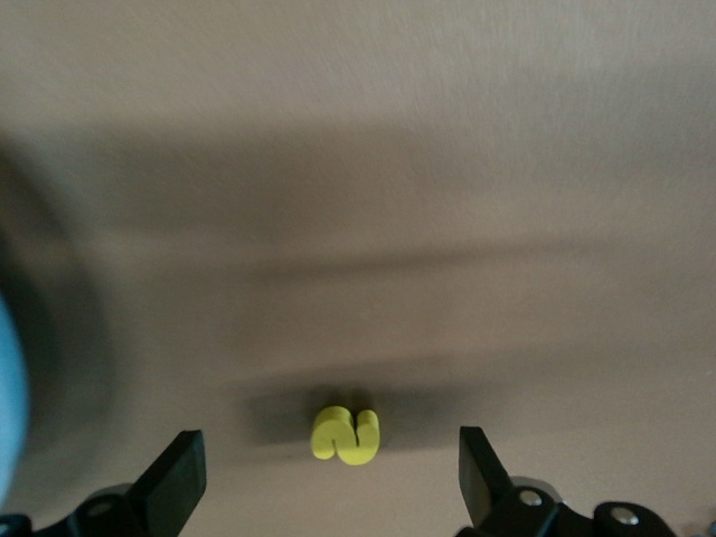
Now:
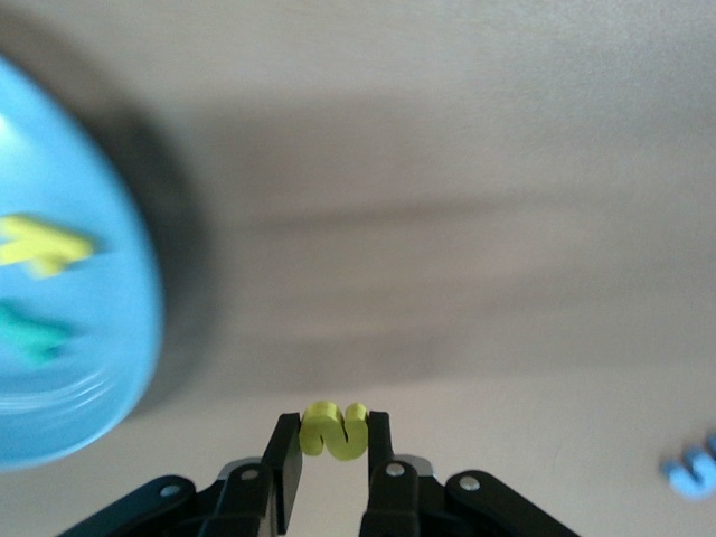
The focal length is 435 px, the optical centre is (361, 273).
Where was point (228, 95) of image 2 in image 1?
[119, 128]
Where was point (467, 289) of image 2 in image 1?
[423, 358]
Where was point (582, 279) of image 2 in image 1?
[559, 344]
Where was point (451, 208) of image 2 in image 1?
[400, 263]
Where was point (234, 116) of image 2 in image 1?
[127, 154]
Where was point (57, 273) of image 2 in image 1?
out of view
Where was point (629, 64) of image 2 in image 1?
[603, 95]
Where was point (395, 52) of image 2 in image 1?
[324, 77]
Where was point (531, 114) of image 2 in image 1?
[492, 152]
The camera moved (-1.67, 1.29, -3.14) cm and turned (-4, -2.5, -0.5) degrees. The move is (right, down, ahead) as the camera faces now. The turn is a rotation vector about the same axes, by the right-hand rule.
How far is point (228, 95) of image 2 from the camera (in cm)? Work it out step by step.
Match in image 1: (119, 128)
Lens distortion: small
Without the rotation = (119, 128) rotated by (4, 2.5, 0.5) degrees = (139, 95)
Parallax in x = 139 - 228 = -89 px
Pixels from centre = 139 - 361 = -222 px
Depth = (focal length * move right - pixels from centre * move ahead) / parallax = (435 * (-1.67) - (-222) * (-3.14)) / (-89) = (-726.45 - 697.08) / (-89) = -1423.53 / (-89) = 16.0 cm
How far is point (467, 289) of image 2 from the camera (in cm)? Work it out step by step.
Match in image 1: (423, 358)
Lens distortion: small
Without the rotation = (423, 358) rotated by (4, 2.5, 0.5) degrees = (441, 328)
Parallax in y = 328 - 289 = 39 px
Pixels from centre = 328 - 273 = 55 px
Depth = (focal length * move down - pixels from centre * move ahead) / parallax = (435 * 1.29 - 55 * (-3.14)) / 39 = (561.15 - (-172.7)) / 39 = 733.85 / 39 = 18.8 cm
